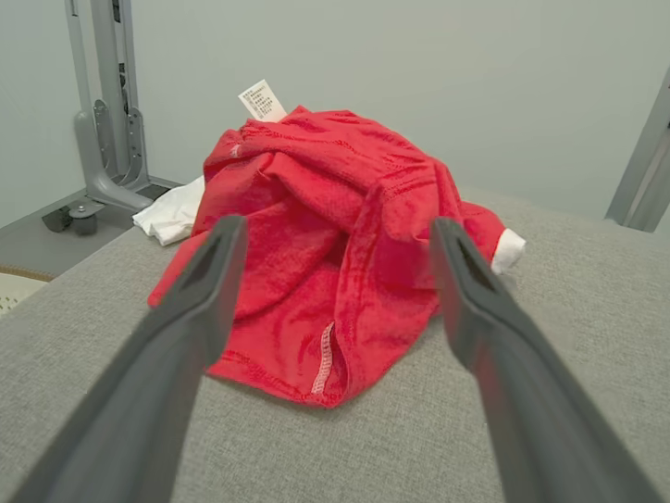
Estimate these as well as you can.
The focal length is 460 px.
**please estimate depth for the label near (x=261, y=101)**
From where the picture was taken, the label near (x=261, y=101) is about 12.5 in away.

**Depth-wise, which is further back, pixel (x=528, y=301) or pixel (x=575, y=75)?**
As for pixel (x=528, y=301) and pixel (x=575, y=75), the farther away is pixel (x=575, y=75).

**What's the camera's distance to pixel (x=617, y=125)?**
The z-distance from the camera to pixel (x=617, y=125) is 27.2 in.

**If you measured straight from pixel (x=286, y=245) to the label near (x=261, y=101) with a ruler, what would you get?**
Going straight from pixel (x=286, y=245) to the label near (x=261, y=101) covers 4.3 in.

**How much distance separates the camera from pixel (x=479, y=2)?**
From the look of it, pixel (x=479, y=2) is 26.2 in from the camera.

**Depth to pixel (x=399, y=428), please.**
Pixel (x=399, y=428) lies at roughly 9.7 in from the camera.

